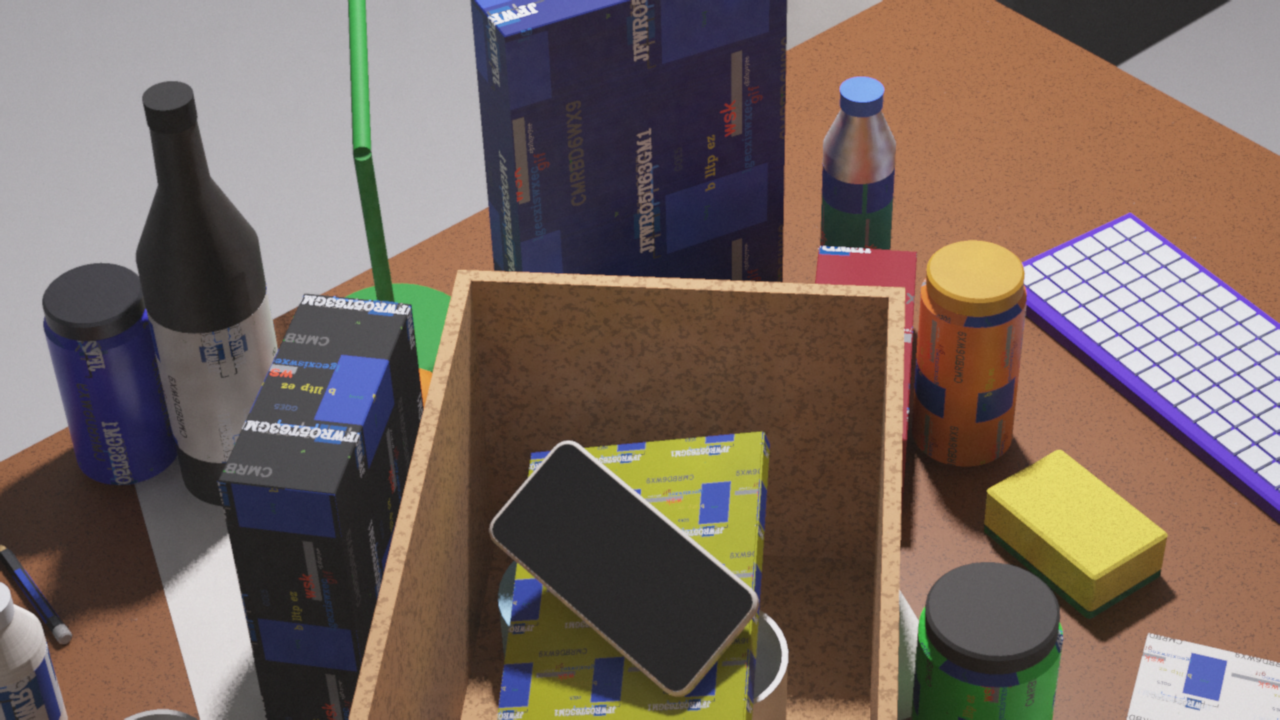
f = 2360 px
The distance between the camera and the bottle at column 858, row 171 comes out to 164 cm.
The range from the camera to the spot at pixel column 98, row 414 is 152 cm.
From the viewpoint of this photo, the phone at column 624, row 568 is 128 cm away.
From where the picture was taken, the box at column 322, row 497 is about 126 cm away.
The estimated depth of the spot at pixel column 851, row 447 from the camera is 143 cm.
